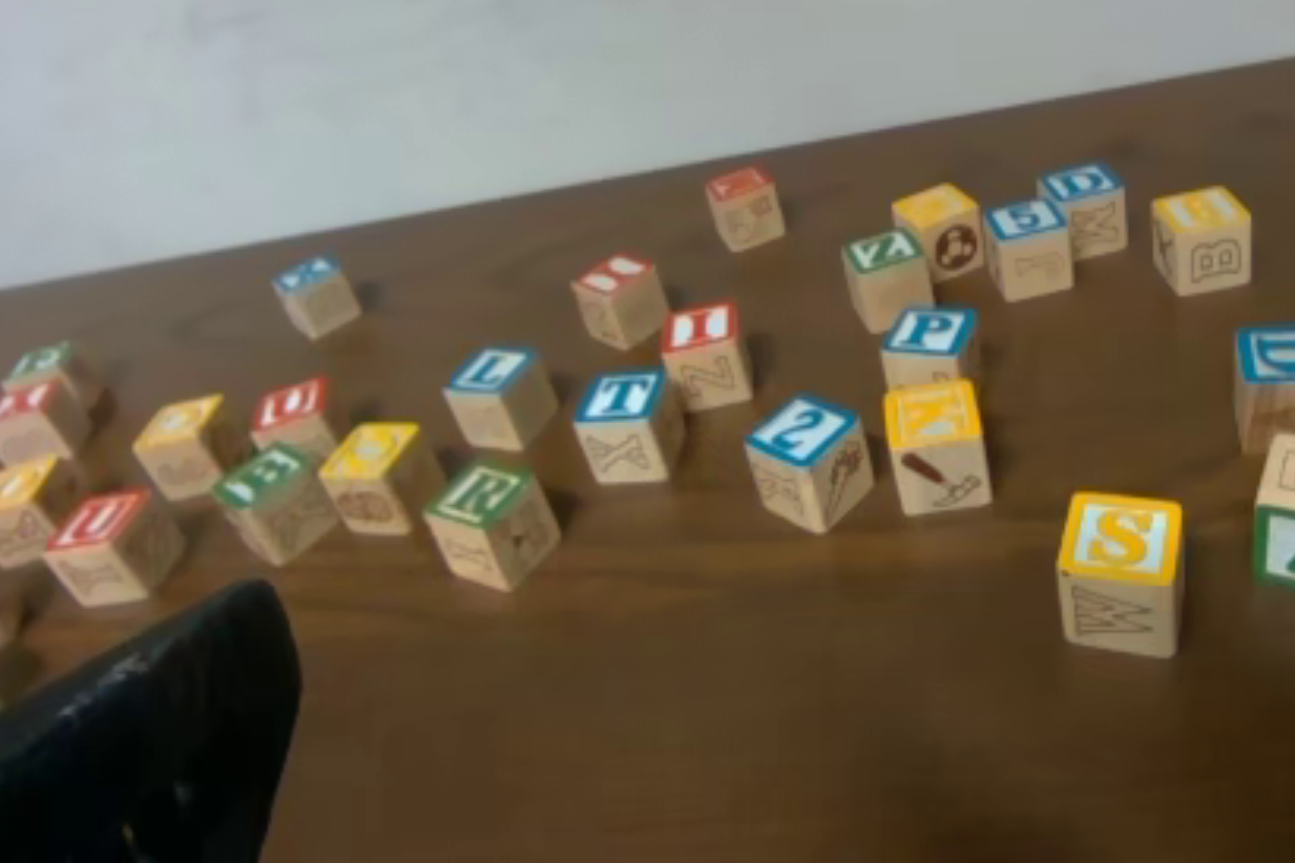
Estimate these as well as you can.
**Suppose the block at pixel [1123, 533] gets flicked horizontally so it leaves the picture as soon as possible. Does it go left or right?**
right

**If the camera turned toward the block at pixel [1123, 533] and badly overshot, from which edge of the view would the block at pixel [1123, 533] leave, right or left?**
left

